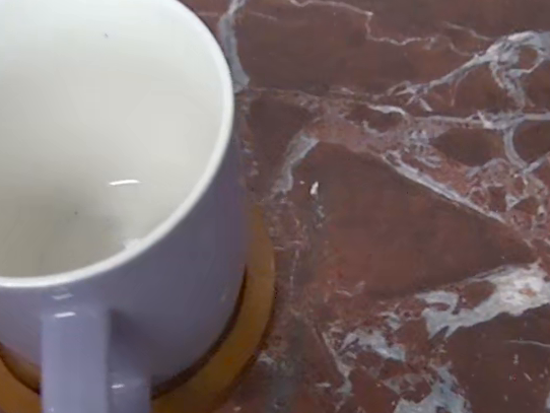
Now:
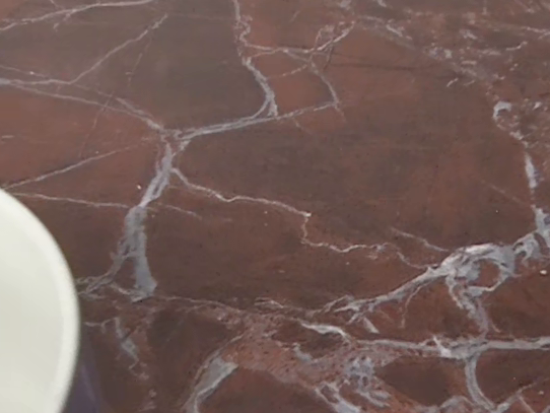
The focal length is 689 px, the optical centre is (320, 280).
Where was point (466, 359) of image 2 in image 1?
[505, 129]
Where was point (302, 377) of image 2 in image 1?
[371, 148]
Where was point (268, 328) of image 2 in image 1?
[342, 110]
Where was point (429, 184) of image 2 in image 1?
out of view
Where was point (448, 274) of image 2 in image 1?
[492, 60]
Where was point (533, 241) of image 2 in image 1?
out of view
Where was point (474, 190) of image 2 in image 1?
out of view
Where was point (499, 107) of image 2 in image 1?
out of view
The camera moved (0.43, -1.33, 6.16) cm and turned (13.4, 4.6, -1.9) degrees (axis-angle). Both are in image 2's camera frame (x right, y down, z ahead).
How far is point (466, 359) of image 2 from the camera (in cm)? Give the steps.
Same point in image 1: (505, 129)
Lens distortion: small, but non-square pixels can throw off triangulation
Estimated depth: about 23.5 cm
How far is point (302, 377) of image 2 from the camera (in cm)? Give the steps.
Same point in image 1: (371, 148)
Lens distortion: small, but non-square pixels can throw off triangulation
Estimated depth: about 22.3 cm
